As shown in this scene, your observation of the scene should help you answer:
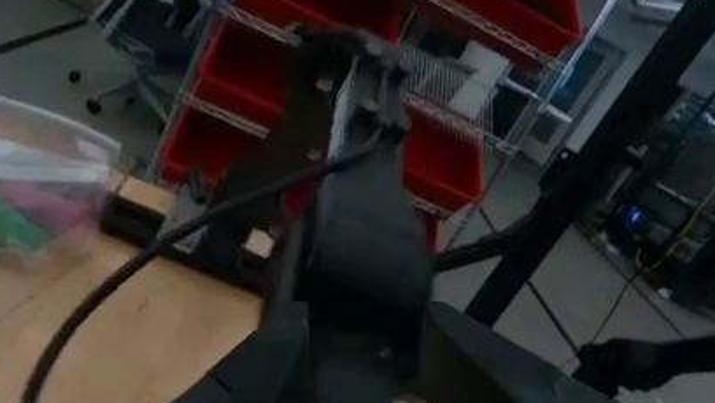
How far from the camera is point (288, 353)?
7.9 centimetres

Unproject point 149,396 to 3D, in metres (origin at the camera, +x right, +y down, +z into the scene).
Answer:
(-0.195, 0.183, 0.511)

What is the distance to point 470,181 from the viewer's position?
7.709 feet

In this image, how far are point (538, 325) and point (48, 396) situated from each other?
342.1 centimetres

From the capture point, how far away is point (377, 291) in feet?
0.85

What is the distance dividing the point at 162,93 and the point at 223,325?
298.1cm

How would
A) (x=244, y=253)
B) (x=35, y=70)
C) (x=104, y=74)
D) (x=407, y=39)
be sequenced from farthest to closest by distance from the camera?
(x=104, y=74) → (x=35, y=70) → (x=407, y=39) → (x=244, y=253)

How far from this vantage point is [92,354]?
51.8 cm

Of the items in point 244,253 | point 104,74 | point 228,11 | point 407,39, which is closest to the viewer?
point 244,253

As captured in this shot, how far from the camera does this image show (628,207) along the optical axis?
20.525 ft

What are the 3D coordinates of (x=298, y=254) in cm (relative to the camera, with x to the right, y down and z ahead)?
(-2.7, 2.4, 25.7)

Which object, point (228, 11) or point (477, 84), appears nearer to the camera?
point (228, 11)

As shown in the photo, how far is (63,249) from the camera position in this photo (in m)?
0.61

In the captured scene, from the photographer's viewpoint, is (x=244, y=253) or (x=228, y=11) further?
(x=228, y=11)

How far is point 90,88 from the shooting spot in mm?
3372

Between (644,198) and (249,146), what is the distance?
5.28 m

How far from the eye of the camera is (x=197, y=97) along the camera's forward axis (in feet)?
6.53

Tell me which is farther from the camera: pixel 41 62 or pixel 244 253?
pixel 41 62

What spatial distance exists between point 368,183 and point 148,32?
3166 mm

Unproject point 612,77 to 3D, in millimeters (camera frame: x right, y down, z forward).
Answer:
(2282, -1105, 5315)

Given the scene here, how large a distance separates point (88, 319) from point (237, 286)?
0.733 ft

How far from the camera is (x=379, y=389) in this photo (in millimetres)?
236

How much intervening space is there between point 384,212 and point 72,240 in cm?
46.8
